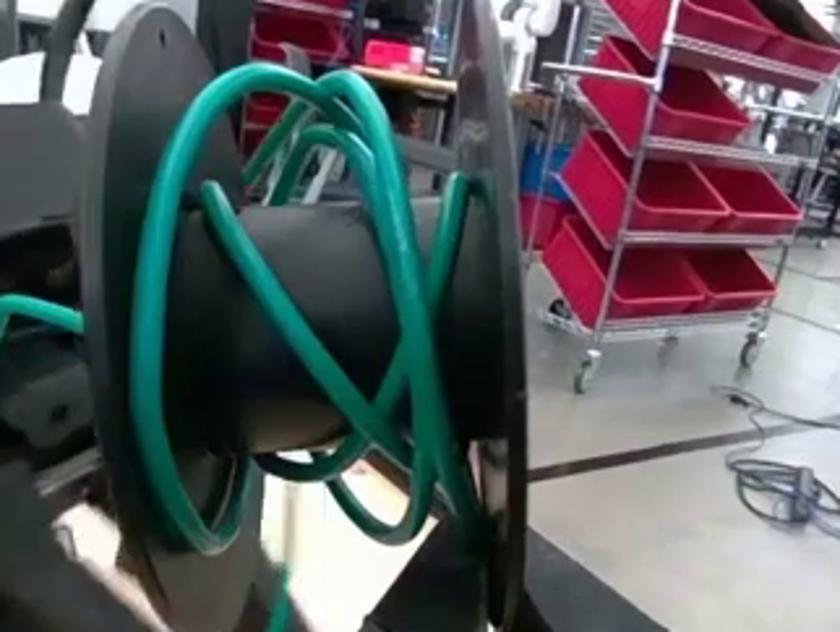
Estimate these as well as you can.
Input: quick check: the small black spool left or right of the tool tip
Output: Left, I think.
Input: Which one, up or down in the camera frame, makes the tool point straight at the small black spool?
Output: Up.
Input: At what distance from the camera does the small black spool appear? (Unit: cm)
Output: Depth: 11.7cm.
